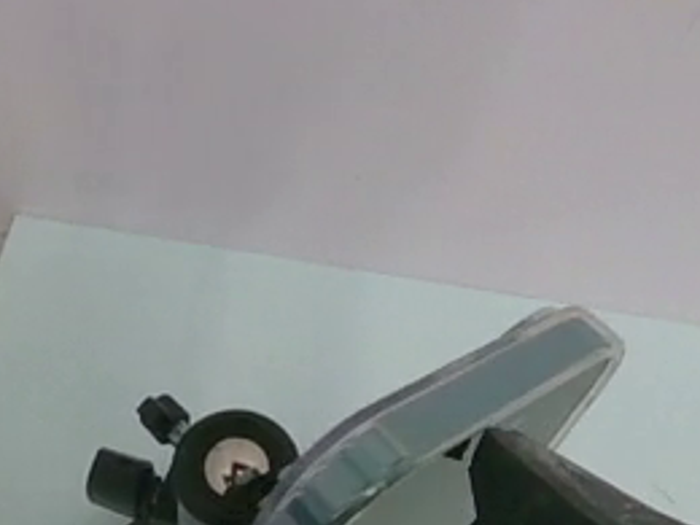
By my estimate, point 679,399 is 0.44 metres from the camera.
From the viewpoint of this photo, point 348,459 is 0.14 metres away.
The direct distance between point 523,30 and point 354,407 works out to 0.16 metres.
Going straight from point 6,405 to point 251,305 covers 0.11 metres.
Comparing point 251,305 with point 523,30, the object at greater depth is point 251,305.
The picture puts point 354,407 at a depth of 0.42 metres.
